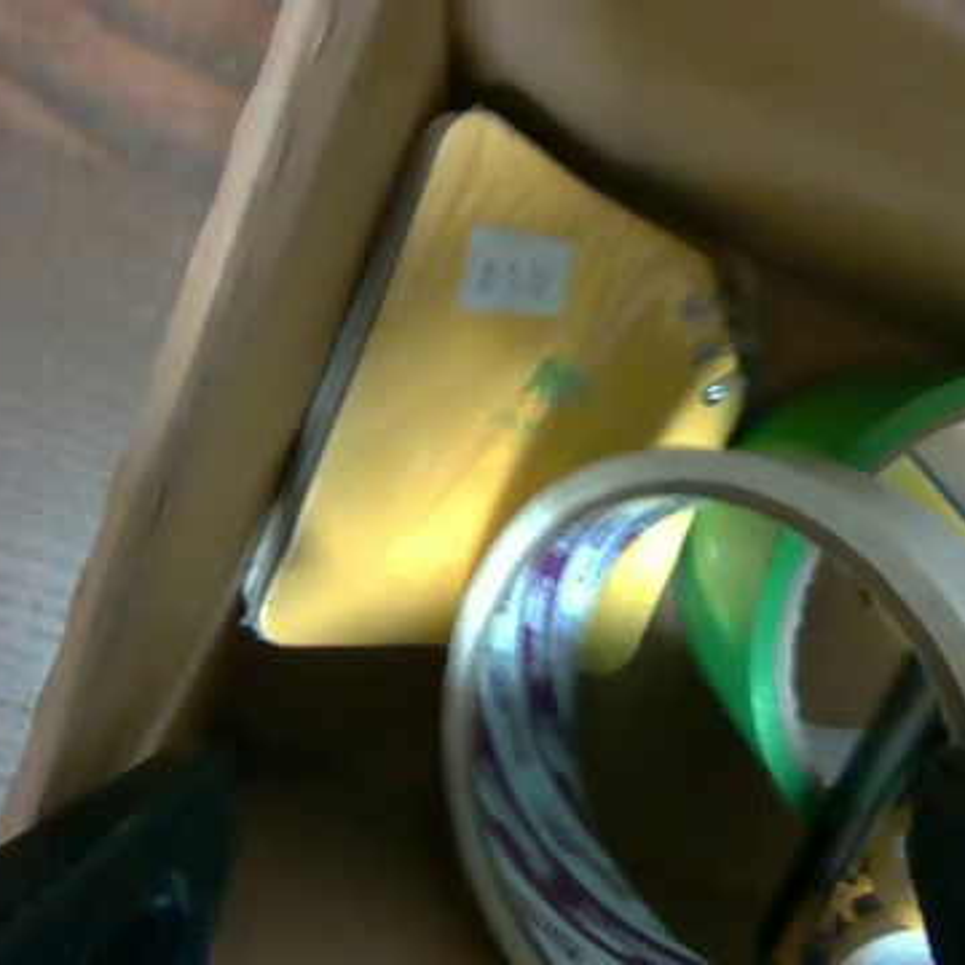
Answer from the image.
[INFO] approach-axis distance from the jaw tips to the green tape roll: 60 millimeters
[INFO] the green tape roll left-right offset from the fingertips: right by 47 millimeters
